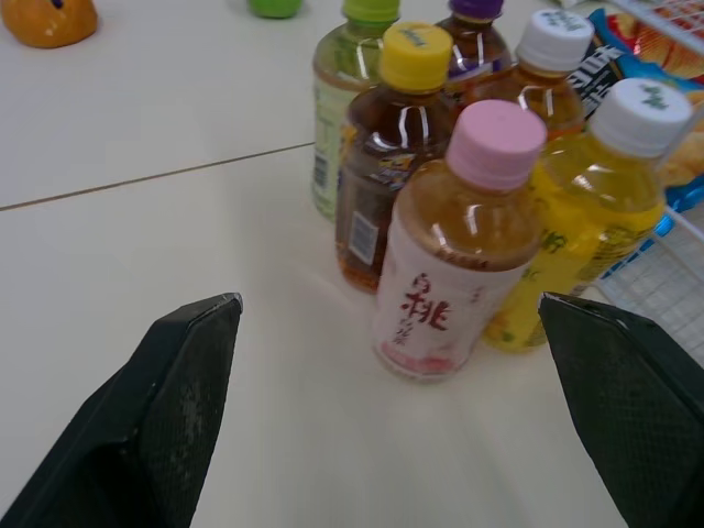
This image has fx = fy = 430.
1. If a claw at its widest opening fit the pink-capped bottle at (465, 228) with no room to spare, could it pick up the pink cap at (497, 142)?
yes
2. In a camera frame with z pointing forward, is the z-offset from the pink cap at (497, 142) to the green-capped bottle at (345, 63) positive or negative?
positive
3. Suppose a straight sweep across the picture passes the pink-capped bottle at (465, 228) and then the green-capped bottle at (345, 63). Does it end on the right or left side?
left
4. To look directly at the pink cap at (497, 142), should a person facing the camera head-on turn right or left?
left
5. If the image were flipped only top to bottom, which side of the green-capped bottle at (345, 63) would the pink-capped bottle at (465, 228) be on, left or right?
right
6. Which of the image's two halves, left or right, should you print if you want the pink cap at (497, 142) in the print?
right
